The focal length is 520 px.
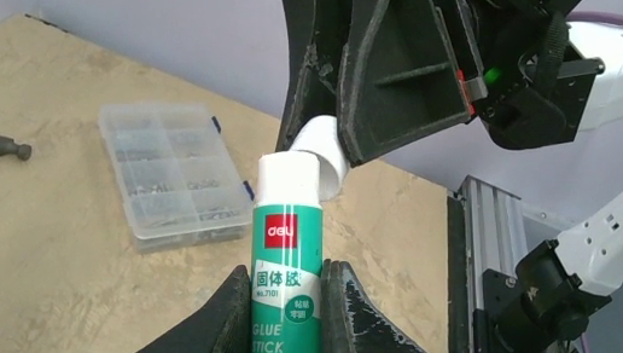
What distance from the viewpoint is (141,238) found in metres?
0.529

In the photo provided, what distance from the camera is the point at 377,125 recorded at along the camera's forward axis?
177mm

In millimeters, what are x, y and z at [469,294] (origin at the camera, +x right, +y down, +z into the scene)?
(207, 154, 672)

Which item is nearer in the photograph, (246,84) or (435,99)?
(435,99)

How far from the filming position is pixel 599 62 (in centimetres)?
32.3

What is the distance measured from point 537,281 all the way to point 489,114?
1.048 feet

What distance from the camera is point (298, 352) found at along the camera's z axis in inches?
3.30

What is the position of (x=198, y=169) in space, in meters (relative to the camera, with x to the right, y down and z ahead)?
(-0.131, -0.008, 0.610)

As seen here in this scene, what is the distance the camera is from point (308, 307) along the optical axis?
0.106 metres

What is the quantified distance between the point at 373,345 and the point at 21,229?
1.753ft

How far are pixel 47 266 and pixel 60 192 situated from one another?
0.326 ft

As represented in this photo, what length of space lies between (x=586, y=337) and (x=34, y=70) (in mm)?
818

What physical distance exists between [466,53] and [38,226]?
479mm

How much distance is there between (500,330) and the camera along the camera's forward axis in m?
0.616

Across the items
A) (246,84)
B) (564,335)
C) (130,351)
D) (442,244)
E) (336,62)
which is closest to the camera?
(336,62)

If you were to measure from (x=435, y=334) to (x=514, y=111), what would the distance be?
0.362m

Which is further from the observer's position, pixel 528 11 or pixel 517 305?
pixel 517 305

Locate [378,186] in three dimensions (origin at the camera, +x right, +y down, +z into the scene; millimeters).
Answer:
(100, 15, 772)

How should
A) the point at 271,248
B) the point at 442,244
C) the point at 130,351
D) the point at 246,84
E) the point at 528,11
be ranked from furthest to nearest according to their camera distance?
the point at 246,84, the point at 442,244, the point at 130,351, the point at 528,11, the point at 271,248

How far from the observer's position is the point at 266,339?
0.089 metres

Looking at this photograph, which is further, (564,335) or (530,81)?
(564,335)

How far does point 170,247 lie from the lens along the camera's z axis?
0.569 m

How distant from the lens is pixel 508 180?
2.783 ft
